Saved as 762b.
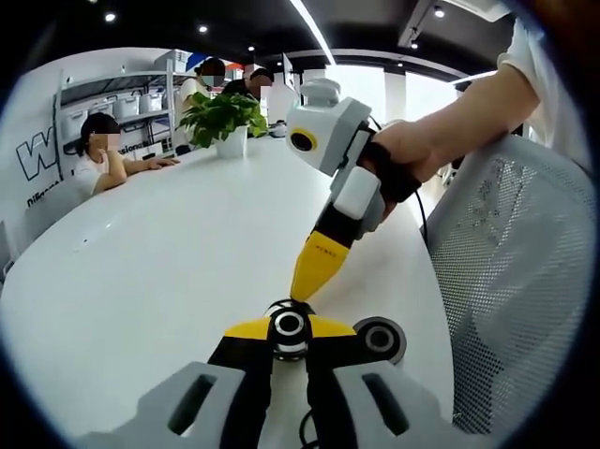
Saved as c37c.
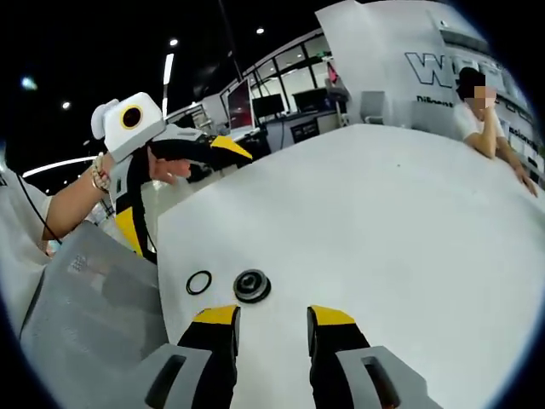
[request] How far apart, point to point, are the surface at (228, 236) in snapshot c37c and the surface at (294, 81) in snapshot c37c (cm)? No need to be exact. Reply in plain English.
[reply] About 397cm.
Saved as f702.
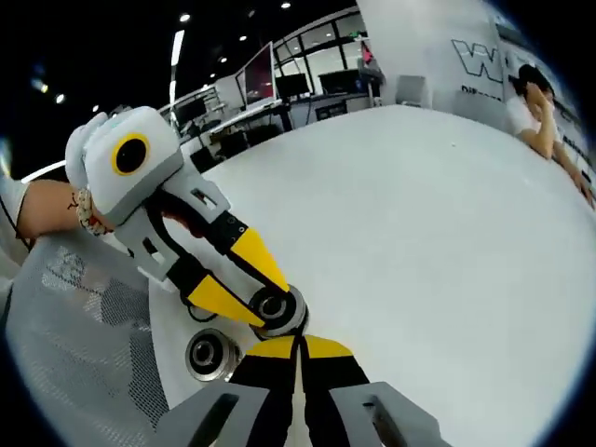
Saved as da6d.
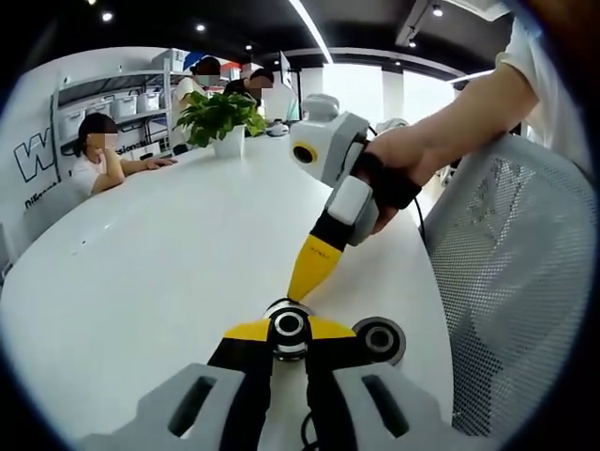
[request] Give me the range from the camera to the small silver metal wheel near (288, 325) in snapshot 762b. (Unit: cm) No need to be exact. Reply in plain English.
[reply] 12cm or so.
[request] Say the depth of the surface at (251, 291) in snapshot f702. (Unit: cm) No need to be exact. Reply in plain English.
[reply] That's 16cm.
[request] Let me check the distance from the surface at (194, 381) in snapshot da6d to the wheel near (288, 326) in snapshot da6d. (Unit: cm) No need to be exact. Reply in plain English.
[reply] roughly 8cm
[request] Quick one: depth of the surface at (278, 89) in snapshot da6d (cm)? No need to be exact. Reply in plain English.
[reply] I'd estimate 459cm.
